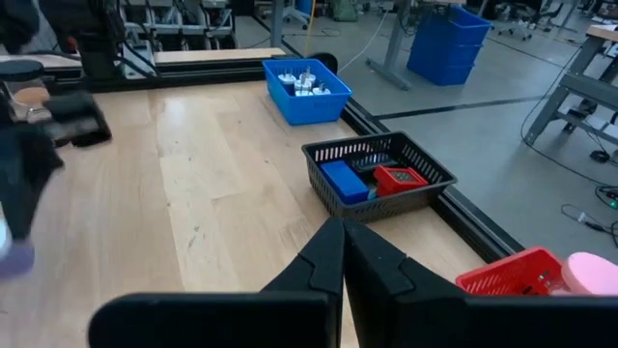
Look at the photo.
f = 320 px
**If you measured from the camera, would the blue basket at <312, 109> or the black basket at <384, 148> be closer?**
Looks like the black basket.

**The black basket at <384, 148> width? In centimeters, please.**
Around 16 cm, I'd say.

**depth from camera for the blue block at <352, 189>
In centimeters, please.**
I'd say 36 cm.

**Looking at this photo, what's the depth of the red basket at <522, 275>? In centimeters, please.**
Approximately 29 cm.

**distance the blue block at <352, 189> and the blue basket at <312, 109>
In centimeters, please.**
Looks like 19 cm.

